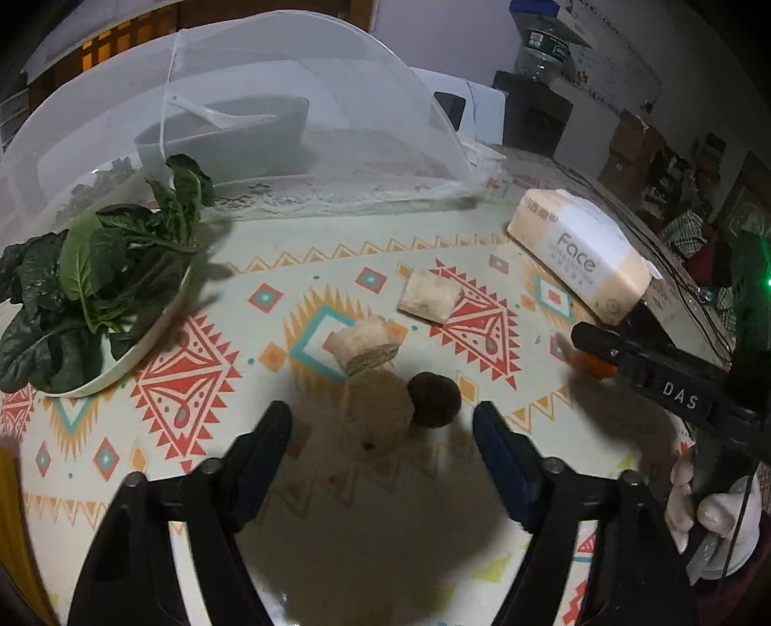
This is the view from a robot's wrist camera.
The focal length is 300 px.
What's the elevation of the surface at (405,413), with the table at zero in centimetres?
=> 2.3 centimetres
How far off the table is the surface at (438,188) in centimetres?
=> 2.6 centimetres
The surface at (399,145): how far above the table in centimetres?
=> 5.3 centimetres
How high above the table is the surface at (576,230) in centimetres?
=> 5.2 centimetres
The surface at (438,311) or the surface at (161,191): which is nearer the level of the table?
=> the surface at (438,311)
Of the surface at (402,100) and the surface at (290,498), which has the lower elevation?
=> the surface at (290,498)
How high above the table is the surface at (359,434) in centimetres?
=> 2.1 centimetres
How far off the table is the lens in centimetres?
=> 13.9 centimetres
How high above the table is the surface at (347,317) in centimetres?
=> 0.0 centimetres
